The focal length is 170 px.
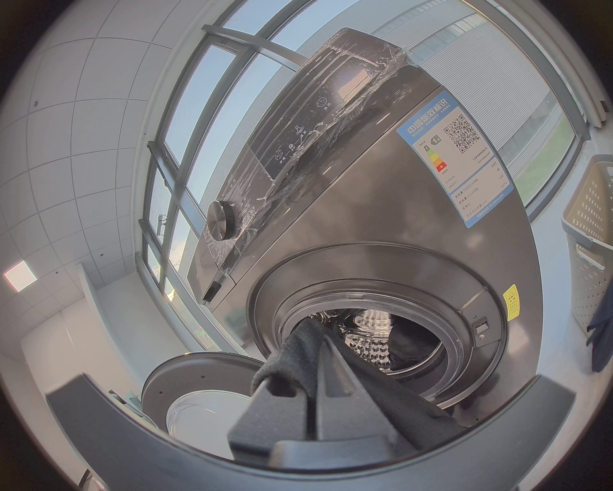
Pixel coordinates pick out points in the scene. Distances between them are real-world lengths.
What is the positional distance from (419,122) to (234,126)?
141.7 centimetres

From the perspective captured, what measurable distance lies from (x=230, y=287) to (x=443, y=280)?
1.067 feet

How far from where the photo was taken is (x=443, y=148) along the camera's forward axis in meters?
0.104

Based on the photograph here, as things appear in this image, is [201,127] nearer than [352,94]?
No

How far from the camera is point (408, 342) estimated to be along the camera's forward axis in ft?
1.125

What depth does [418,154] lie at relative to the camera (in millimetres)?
115

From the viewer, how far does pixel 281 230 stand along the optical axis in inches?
7.76

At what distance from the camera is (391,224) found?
146mm

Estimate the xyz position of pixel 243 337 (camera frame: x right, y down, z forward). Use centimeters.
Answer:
(-15.7, 22.9, 36.0)

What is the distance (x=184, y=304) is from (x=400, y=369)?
2849mm

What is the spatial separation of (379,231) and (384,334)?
1.772 feet

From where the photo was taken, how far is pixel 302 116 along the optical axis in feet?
0.454

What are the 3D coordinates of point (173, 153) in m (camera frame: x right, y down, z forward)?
(-1.510, -1.025, 1.403)

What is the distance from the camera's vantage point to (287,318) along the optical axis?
261 millimetres

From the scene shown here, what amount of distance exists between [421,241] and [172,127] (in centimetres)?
238.2

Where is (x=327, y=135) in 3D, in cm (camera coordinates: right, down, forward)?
(1.9, -10.0, 13.5)

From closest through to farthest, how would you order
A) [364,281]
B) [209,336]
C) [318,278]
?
1. [364,281]
2. [318,278]
3. [209,336]

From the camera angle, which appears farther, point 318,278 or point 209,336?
point 209,336

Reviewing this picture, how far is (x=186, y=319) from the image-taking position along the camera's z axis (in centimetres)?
250.4

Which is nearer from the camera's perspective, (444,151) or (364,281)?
(444,151)

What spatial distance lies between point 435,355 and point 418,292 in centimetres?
22.2

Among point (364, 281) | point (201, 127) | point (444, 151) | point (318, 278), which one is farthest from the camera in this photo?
point (201, 127)

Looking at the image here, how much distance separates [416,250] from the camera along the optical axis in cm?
14.7
